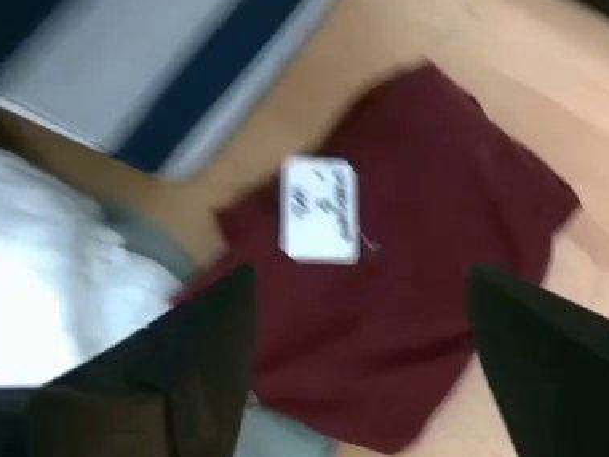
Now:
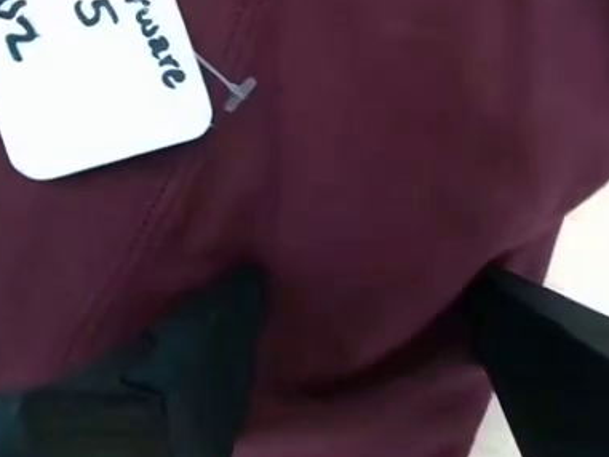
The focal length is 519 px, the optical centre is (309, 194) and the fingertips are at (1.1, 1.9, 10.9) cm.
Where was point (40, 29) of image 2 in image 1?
[310, 209]
